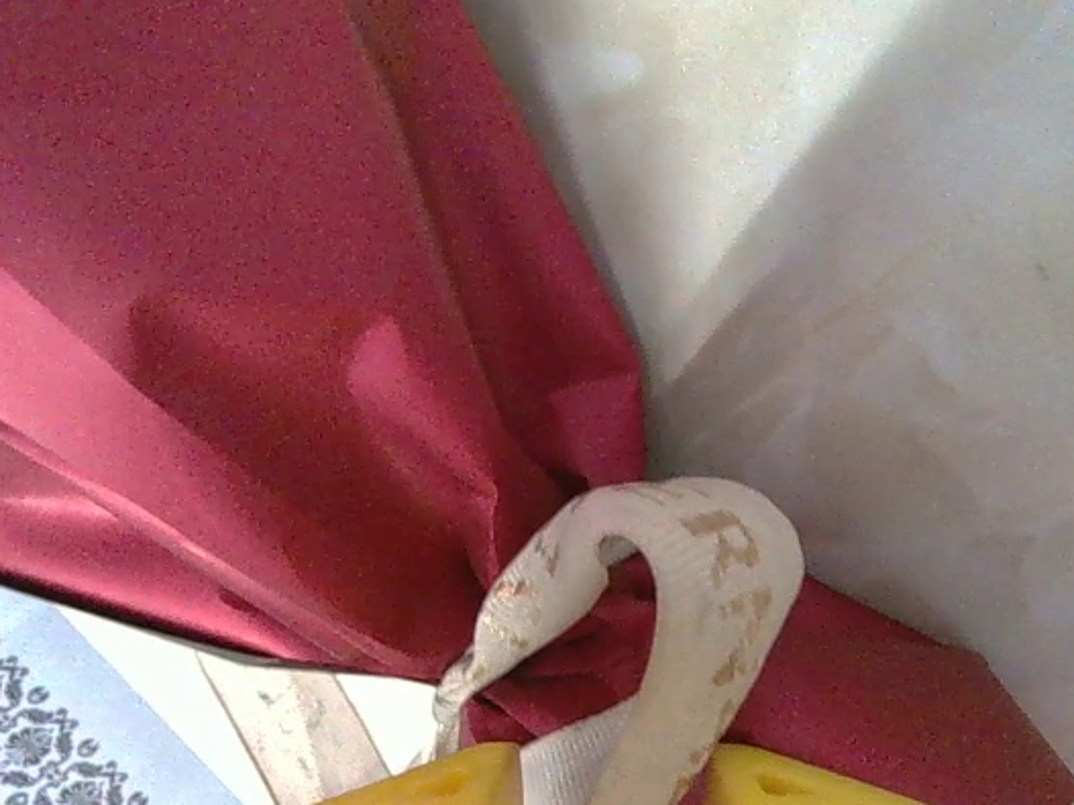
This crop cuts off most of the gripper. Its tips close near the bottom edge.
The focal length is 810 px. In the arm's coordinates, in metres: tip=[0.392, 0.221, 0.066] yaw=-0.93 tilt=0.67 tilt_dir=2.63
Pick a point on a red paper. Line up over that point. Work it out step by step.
Red paper: pixel (296, 353)
Going straight down, the gripper lands at: (613, 782)
Error right in the image ≈ -0.045 m
Error up in the image ≈ 0.041 m
Image right, in the arm's axes = (cos(yaw), sin(yaw)) = (cos(-0.93), sin(-0.93)) = (0.598, -0.802)
Image up, in the arm's axes = (-sin(yaw), cos(yaw)) = (0.802, 0.598)
Move = error right * image right + error up * image up = -0.045 * (0.598, -0.802) + 0.041 * (0.802, 0.598) = (0.006, 0.061) m
Goal = tip + move = (0.392, 0.221) + (0.006, 0.061) = (0.398, 0.282) m
Length of the move = sqrt(0.006^2 + 0.061^2) = 0.061 m
Lined up before moving (within 0.02 m)? 0.061 >= 0.02, so no
